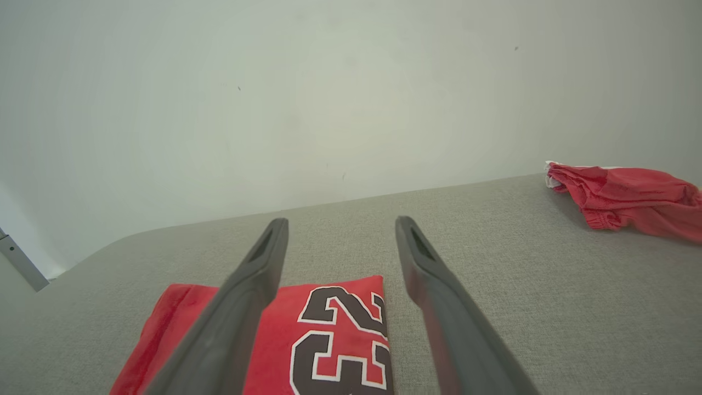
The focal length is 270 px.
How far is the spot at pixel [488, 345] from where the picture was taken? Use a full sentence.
From the look of it, the spot at pixel [488, 345] is 6.0 cm from the camera.
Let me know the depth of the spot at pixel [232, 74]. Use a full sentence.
From the lens, the spot at pixel [232, 74] is about 57.9 cm away.
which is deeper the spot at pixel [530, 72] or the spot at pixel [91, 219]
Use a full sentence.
Ranking the spot at pixel [530, 72] and the spot at pixel [91, 219] by depth, the farther comes out as the spot at pixel [91, 219].
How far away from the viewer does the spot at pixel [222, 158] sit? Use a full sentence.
From the lens, the spot at pixel [222, 158] is about 67.1 cm away.
